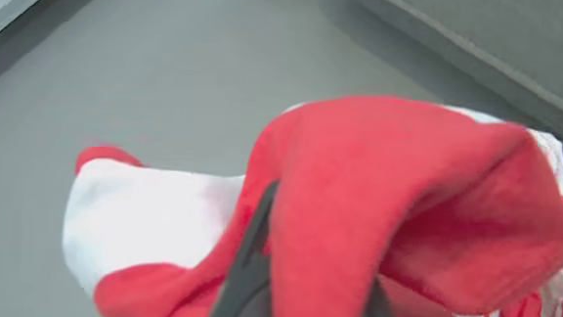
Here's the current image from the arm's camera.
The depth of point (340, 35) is 0.551 m.
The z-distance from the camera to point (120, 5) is 0.649 m.
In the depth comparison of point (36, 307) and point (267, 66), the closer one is point (36, 307).
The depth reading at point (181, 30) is 0.605 m.
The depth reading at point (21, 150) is 0.571 m.
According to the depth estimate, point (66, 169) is 0.544 m from the camera.
